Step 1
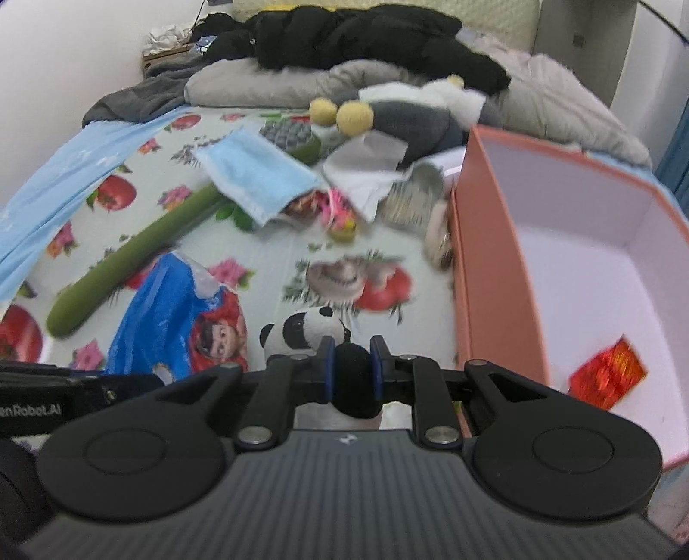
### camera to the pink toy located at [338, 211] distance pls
0.345 metres

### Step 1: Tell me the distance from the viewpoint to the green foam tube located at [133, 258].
0.290 metres

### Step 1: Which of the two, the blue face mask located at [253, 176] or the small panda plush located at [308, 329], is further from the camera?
The blue face mask

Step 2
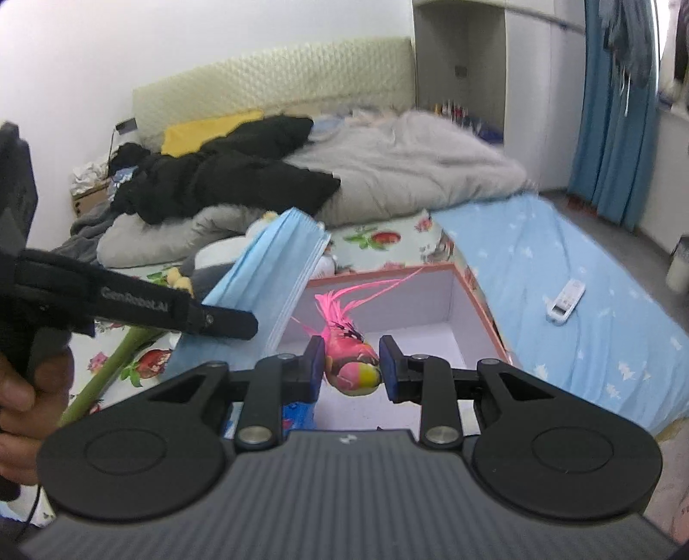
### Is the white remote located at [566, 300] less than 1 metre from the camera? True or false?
True

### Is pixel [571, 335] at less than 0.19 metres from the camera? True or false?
False

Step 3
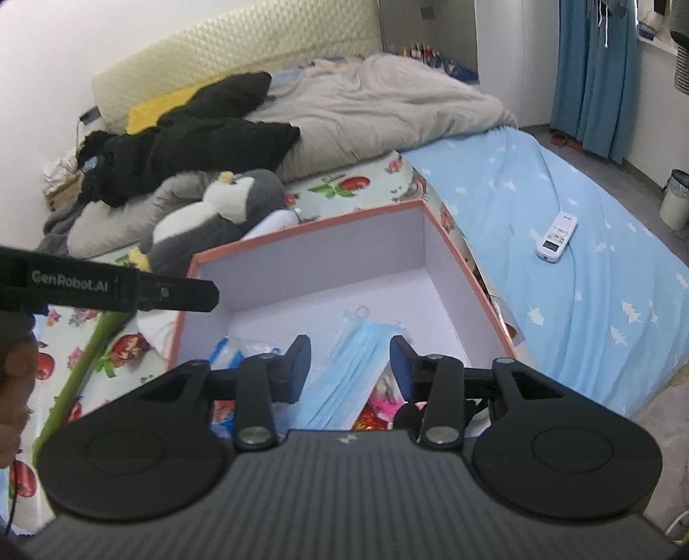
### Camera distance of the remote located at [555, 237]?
0.442 metres

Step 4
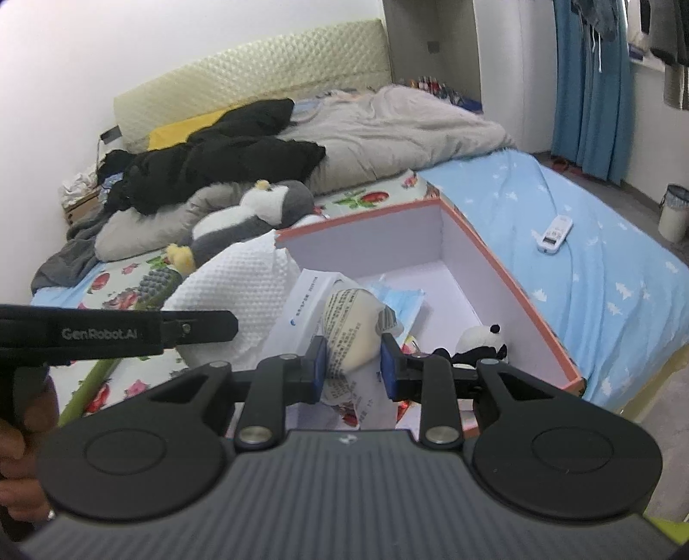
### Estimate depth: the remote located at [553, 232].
0.512 metres

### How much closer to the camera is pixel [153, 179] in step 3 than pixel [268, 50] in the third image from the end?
0.896 metres

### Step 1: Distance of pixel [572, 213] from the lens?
0.348 metres

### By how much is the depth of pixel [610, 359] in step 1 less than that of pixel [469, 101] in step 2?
1.673 metres

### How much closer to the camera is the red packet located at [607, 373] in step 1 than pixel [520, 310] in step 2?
0.285 metres

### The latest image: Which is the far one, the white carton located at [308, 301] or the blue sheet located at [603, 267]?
The blue sheet

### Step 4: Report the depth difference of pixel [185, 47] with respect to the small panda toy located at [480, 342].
1.164 metres

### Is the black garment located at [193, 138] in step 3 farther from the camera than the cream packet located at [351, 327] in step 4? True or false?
True

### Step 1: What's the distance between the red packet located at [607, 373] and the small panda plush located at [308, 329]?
0.279 metres

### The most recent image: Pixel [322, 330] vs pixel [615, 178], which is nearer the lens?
Pixel [322, 330]

